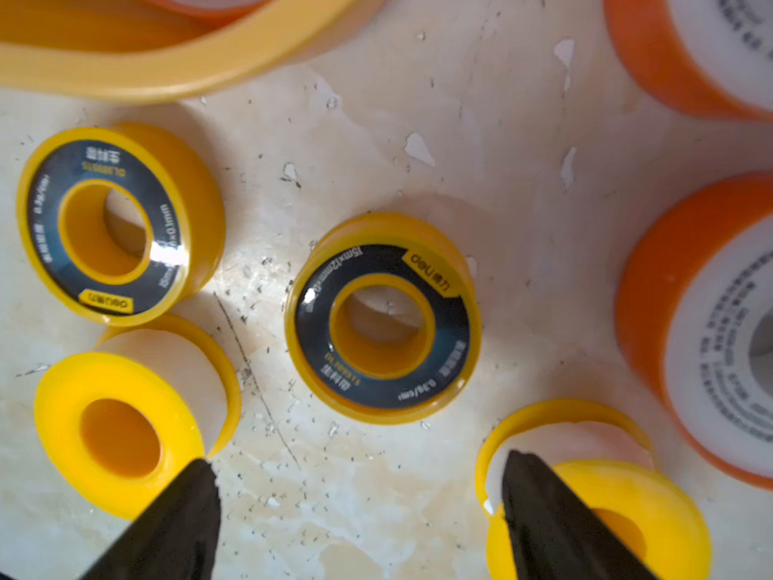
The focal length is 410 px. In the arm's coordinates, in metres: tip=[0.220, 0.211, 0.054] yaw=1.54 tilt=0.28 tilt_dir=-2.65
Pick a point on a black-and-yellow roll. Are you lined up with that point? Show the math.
Black-and-yellow roll: pixel (121, 288)
Where the gripper would land: (377, 409)
Offset right in the image ~ -0.077 m
Offset up in the image ~ 0.031 m
Image right, in the arm's axes = (cos(yaw), sin(yaw)) = (cos(1.54), sin(1.54)) = (0.031, 1.000)
Image up, in the arm's axes = (-sin(yaw), cos(yaw)) = (-1.000, 0.031)
Move = offset right * image right + offset up * image up = -0.077 * (0.031, 1.000) + 0.031 * (-1.000, 0.031) = (-0.033, -0.076) m
Target = tip + move = (0.220, 0.211) + (-0.033, -0.076) = (0.187, 0.135) m
Length of the move = sqrt((-0.033)**2 + (-0.076)**2) = 0.083 m
Lined up (within 0.02 m)? 0.083 >= 0.02, so no
